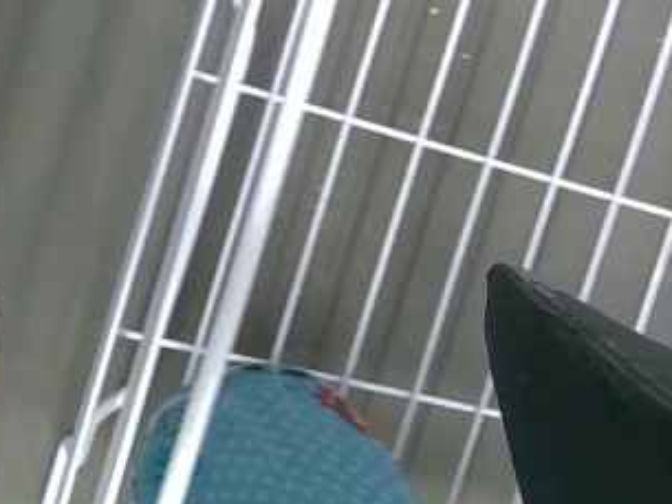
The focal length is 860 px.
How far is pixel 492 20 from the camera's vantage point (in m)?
0.33

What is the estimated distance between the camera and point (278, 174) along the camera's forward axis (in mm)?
172

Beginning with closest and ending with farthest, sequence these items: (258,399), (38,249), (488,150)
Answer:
1. (258,399)
2. (38,249)
3. (488,150)

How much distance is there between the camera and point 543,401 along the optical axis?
0.414ft

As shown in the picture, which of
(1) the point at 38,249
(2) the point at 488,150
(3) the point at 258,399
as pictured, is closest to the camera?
(3) the point at 258,399

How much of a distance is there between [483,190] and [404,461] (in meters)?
0.11

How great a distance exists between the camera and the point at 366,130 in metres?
0.33

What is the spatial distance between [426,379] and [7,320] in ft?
0.54

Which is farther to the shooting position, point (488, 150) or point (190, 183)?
point (488, 150)

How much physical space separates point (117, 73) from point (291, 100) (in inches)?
5.55

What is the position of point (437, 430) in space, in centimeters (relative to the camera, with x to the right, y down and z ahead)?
(4.0, 7.1, 36.2)

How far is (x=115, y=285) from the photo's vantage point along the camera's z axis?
0.30 m

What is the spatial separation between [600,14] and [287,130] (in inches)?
8.80

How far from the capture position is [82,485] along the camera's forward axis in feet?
1.03

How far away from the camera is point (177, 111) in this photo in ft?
0.97

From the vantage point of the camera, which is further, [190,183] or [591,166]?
[591,166]

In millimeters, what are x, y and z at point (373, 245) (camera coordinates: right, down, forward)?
(14, -3, 336)

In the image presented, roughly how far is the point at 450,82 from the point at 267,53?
0.07 meters

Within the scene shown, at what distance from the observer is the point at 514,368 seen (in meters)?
0.14

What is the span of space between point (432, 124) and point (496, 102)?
28 mm

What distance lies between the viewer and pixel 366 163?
0.33m

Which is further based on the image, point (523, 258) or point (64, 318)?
point (523, 258)

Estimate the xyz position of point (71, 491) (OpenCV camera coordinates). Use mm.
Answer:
(-96, 88, 312)
